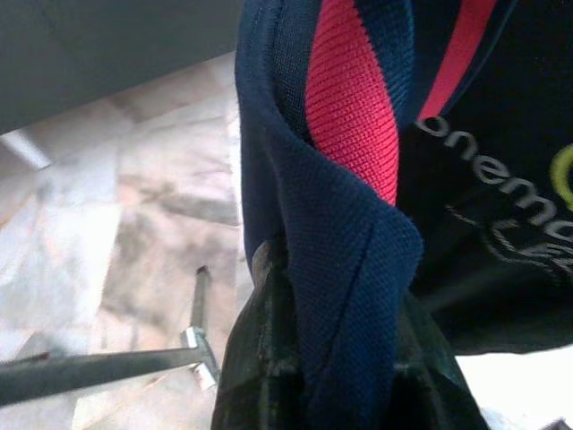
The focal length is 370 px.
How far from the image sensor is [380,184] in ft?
0.203

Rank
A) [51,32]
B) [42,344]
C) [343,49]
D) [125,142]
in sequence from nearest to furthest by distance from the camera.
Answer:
[343,49], [51,32], [42,344], [125,142]

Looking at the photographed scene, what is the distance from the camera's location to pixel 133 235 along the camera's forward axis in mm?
896

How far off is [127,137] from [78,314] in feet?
1.623

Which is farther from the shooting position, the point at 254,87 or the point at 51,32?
the point at 51,32

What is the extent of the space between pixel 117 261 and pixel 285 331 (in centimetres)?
91.0

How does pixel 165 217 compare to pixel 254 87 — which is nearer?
pixel 254 87

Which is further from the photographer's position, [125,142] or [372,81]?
[125,142]

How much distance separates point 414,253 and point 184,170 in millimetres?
978

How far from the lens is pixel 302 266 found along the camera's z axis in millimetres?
60

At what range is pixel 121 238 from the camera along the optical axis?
89.3cm

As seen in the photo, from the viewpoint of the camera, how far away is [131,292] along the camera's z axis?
0.832 meters

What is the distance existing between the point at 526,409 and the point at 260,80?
2.919 feet

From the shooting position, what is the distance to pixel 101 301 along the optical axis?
82.5cm

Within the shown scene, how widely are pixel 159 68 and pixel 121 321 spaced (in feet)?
1.897

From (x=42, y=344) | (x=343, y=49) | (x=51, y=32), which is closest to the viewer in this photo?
(x=343, y=49)

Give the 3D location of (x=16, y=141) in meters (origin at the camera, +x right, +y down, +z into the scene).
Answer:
(-0.663, -0.178, 0.877)

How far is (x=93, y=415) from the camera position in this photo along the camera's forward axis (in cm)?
72.0

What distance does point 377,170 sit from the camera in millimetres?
61

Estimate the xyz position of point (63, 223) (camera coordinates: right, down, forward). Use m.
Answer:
(-0.573, 0.021, 0.915)

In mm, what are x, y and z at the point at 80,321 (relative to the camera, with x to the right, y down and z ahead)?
(-468, 236, 808)

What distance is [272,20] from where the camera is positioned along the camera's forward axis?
0.077m

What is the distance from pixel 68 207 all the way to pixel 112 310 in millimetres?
314
